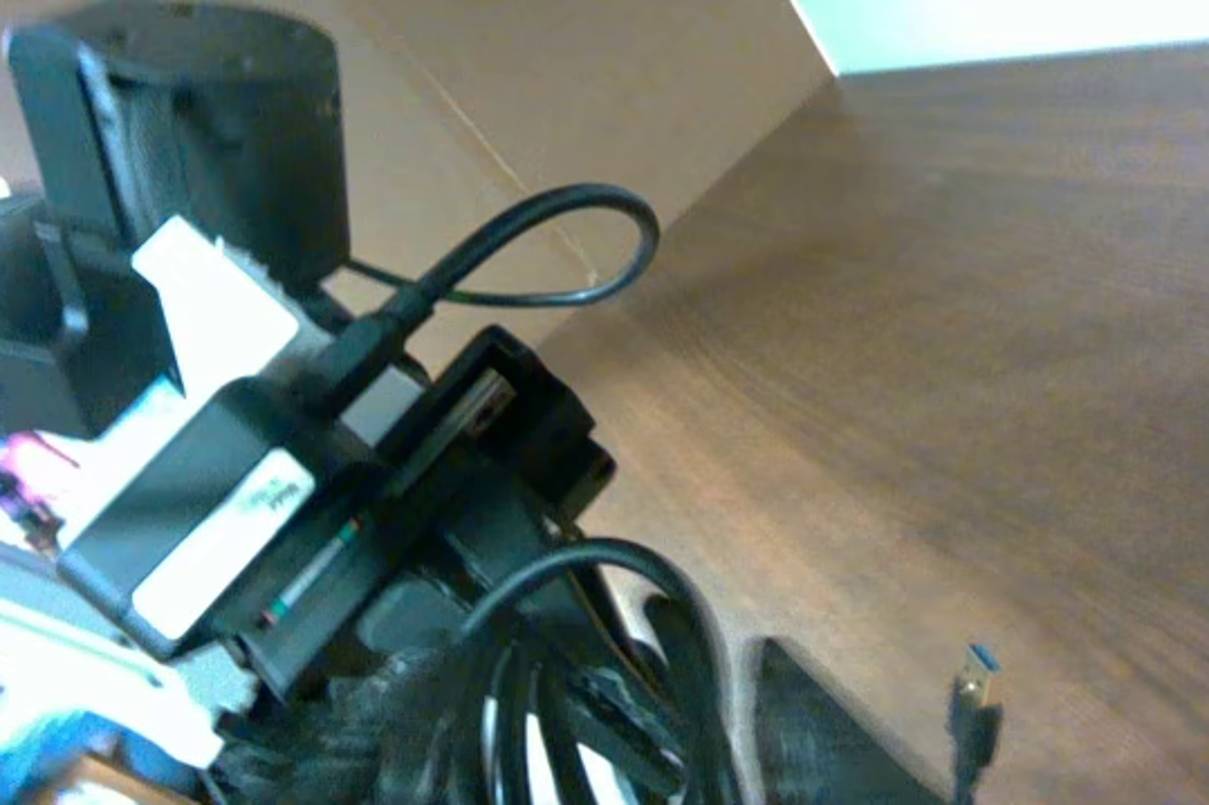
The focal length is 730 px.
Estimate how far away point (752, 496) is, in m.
0.51
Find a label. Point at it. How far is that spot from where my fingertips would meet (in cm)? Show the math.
Where the fingertips would meet: pixel (611, 669), depth ≈ 9.5 cm
Label: pixel (223, 546), depth ≈ 11.4 cm
Forward = object depth − fingertip depth = 11.4 − 9.5 = 1.9 cm
Right of the fingertips ≈ -6.1 cm
Down from the fingertips ≈ -1.2 cm
Distance = √(forward² + right² + down²) = √(1.9² + (-6.1)² + (-1.2)²) = 6.5 cm
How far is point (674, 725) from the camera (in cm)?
16.1
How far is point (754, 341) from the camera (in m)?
0.64
